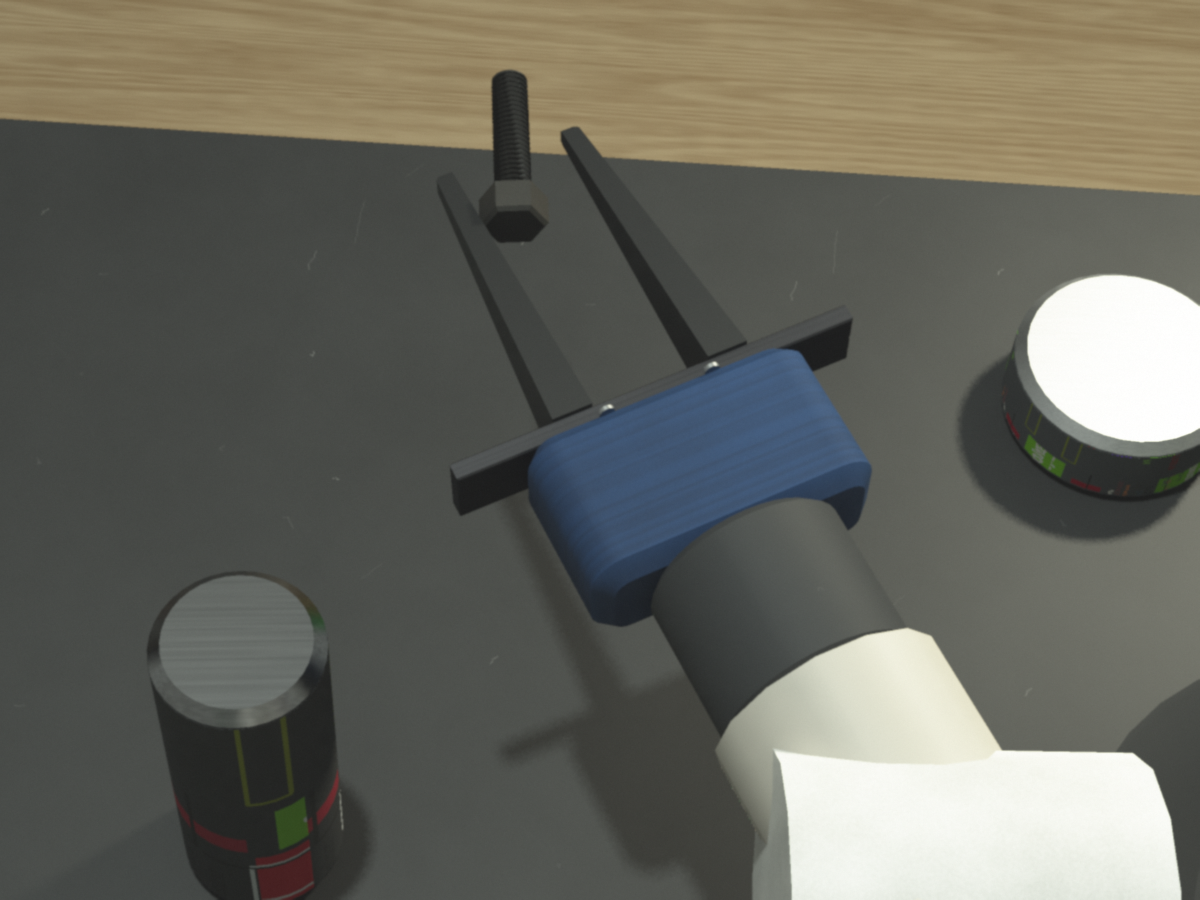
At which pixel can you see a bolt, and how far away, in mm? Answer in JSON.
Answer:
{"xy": [512, 186], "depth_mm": 755}

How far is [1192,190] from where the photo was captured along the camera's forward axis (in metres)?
1.857

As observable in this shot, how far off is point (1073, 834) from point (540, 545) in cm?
32.7

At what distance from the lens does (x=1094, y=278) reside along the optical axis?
0.938 m

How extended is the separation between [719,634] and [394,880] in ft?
0.693

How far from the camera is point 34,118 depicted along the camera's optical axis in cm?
183.8

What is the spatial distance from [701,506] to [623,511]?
0.86 inches

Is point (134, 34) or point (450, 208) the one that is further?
point (134, 34)

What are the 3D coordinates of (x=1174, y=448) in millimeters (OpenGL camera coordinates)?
(211, 1, -899)

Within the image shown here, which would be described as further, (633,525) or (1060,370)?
(1060,370)

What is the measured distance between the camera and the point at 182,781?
0.752 meters

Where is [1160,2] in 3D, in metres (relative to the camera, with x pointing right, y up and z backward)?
(0.450, 0.359, -1.967)

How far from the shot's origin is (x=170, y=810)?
2.731 feet

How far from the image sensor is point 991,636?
0.887 metres

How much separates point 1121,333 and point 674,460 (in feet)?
0.964

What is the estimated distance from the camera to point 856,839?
0.606 metres

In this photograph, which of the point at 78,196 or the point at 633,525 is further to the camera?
the point at 78,196

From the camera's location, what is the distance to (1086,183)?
185.5 centimetres
